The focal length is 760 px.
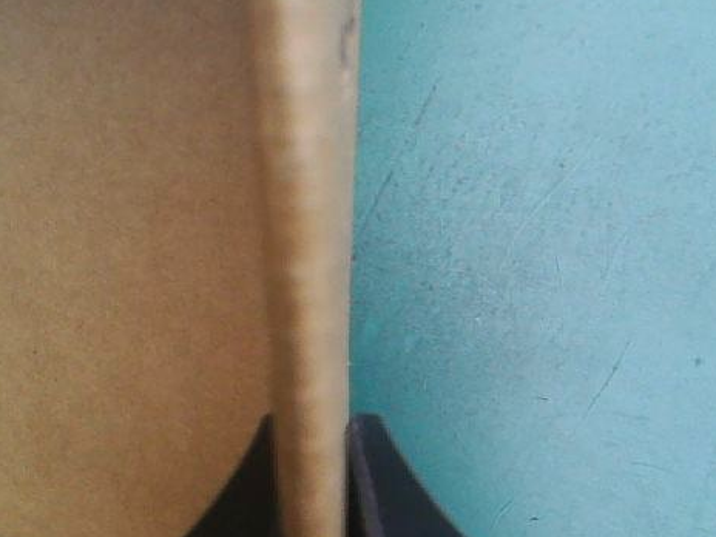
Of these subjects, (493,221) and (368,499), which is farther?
(493,221)

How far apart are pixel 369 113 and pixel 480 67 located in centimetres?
6.5

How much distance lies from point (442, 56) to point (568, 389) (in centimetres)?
19.1

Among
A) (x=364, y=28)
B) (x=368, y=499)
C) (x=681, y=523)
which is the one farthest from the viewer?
(x=364, y=28)

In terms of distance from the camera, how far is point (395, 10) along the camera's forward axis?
43.7 centimetres

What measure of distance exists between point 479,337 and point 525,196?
0.078 metres

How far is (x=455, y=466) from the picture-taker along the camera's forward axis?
0.373m

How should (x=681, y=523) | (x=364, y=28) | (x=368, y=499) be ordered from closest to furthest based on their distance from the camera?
(x=368, y=499) → (x=681, y=523) → (x=364, y=28)

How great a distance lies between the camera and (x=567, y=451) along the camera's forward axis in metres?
0.370

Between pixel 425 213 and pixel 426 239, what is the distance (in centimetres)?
1.5

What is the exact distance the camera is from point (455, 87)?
0.422 metres

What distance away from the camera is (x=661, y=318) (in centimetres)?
38.1

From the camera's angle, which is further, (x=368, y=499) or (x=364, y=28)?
(x=364, y=28)

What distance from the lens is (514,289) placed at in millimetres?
391

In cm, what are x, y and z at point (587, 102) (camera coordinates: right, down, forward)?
(12.0, -8.7, 41.1)

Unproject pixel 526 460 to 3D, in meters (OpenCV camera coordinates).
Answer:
(0.080, 0.092, 0.371)

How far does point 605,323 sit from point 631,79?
0.430 feet

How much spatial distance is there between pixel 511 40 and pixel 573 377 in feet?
0.606

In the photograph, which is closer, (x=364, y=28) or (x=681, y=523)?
(x=681, y=523)

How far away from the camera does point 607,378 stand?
0.377 metres

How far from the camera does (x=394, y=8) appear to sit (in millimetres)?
437

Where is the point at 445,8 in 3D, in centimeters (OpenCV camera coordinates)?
(4.9, -14.6, 43.4)

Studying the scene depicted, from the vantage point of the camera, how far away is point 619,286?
387 mm
